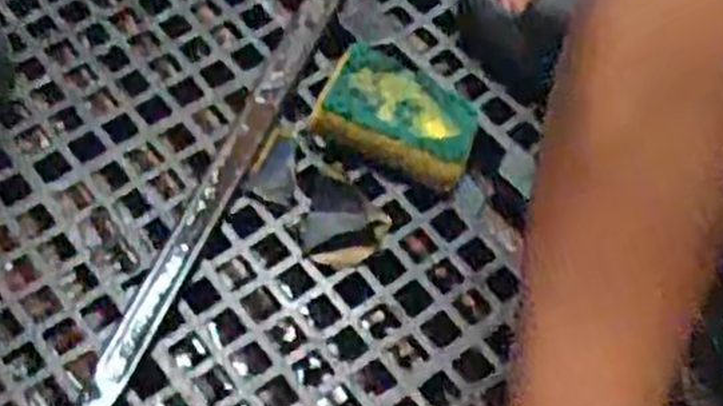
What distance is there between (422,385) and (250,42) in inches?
10.07

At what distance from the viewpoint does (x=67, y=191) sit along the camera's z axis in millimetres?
548

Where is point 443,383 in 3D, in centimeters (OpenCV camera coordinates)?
(4.5, 10.1, 51.4)

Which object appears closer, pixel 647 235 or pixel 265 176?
pixel 647 235

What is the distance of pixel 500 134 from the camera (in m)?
0.595

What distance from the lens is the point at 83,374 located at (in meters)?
0.492

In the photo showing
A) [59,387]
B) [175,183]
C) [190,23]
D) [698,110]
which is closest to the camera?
[698,110]

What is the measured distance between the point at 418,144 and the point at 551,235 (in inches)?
7.46

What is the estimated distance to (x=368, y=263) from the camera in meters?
0.541

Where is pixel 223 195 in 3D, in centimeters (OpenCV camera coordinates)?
(-8.4, -0.5, 55.3)

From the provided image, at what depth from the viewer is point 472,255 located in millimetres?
556

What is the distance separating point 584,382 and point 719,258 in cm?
6.9

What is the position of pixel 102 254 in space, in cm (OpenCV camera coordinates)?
(-15.4, 3.0, 53.2)

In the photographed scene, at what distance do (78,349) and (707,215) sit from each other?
328mm

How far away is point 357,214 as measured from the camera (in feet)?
1.825

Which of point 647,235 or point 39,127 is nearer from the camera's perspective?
point 647,235

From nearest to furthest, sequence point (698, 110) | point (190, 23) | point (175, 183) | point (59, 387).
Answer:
point (698, 110) → point (59, 387) → point (175, 183) → point (190, 23)

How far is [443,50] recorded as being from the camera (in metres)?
0.639

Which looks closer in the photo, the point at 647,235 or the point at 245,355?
the point at 647,235

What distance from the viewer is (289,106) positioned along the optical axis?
1.921 feet

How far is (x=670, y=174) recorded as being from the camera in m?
0.363

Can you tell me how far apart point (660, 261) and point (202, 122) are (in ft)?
1.035

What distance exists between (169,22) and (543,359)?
1.218 ft
